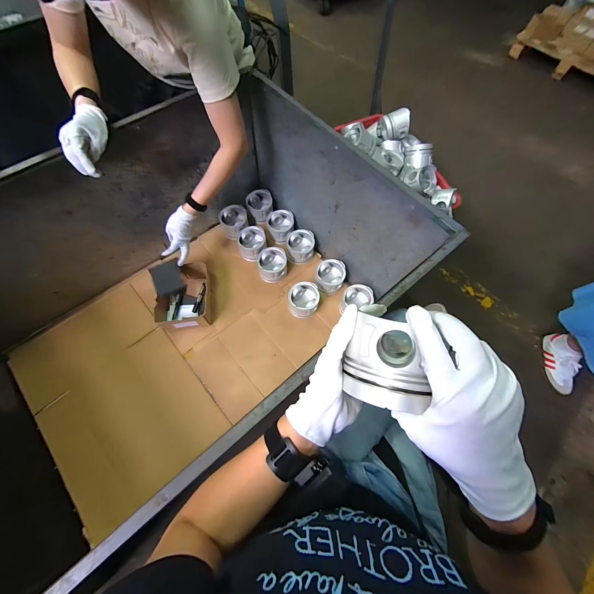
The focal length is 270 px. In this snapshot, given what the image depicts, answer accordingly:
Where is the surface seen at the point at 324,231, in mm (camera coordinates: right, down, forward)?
(93, -225, 919)

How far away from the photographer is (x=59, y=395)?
2.758ft

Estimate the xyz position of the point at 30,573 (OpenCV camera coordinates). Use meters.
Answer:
(-0.582, 0.604, 0.583)

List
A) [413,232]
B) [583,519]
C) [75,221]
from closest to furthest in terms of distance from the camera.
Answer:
1. [413,232]
2. [75,221]
3. [583,519]

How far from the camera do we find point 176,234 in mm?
793

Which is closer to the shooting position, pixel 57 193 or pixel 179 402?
pixel 57 193

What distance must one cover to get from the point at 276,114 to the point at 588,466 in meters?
1.53

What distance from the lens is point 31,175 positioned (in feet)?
1.89

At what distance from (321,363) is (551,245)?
1.50m

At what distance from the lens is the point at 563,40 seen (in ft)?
5.53

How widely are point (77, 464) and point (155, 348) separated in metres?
0.38

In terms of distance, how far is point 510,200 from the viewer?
180.9 centimetres

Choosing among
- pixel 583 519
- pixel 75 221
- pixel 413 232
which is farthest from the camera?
pixel 583 519

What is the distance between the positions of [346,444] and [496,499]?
240 mm

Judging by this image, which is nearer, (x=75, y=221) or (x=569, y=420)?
(x=75, y=221)

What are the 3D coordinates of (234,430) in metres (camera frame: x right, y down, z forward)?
(-0.091, 0.193, 0.387)

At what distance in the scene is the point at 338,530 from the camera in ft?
0.78

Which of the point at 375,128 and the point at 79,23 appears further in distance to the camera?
the point at 375,128

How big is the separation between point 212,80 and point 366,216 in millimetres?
470

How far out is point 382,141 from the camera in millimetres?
1109

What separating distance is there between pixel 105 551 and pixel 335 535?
310mm

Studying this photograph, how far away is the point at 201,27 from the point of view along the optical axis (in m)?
0.52

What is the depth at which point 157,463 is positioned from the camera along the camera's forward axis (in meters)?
0.77
